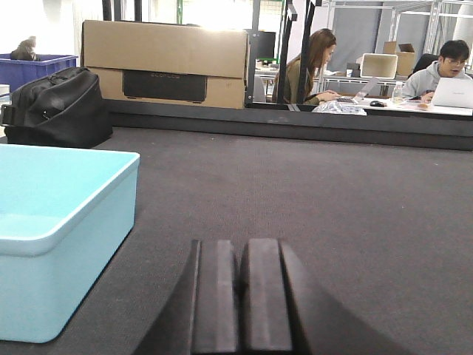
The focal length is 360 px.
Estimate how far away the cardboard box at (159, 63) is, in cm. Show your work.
Real size ≈ 46.5 cm
Endpoints: (84, 58), (246, 69)
Size in the image = √((246 − 84)² + (69 − 58)²) = 162 px
Depth = focal length × real size / size in the image = 360 × 46.5 / 162 = 103.3 cm
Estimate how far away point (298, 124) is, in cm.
104.6
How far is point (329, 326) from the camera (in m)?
0.071
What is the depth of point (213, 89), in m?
1.089
